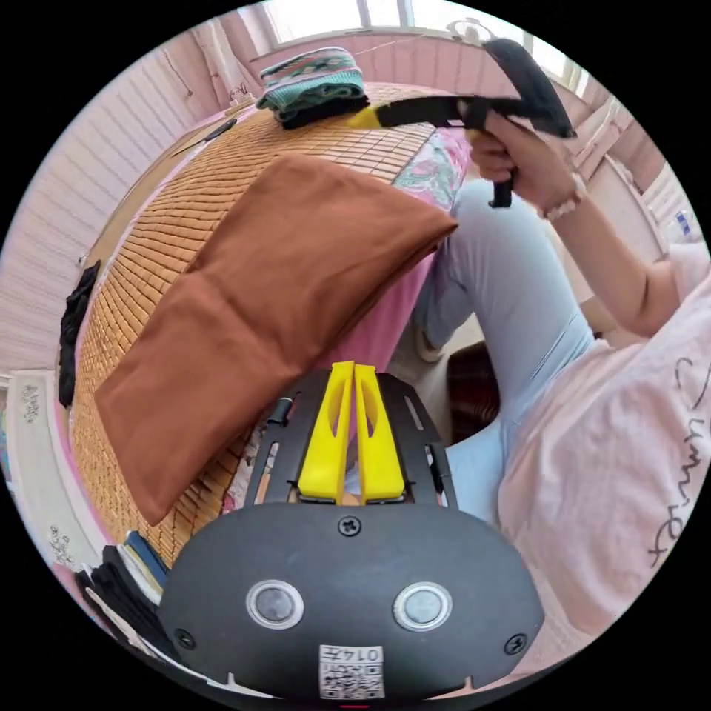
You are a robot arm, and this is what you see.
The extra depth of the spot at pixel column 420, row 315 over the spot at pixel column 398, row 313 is 47.4 centimetres.
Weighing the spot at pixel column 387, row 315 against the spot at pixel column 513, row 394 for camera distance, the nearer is the spot at pixel column 387, row 315.
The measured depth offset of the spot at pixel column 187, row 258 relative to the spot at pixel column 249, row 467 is 8.2 centimetres.
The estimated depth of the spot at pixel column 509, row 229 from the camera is 28.1 centimetres.
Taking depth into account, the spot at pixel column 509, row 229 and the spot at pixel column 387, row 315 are 30.1 centimetres apart.
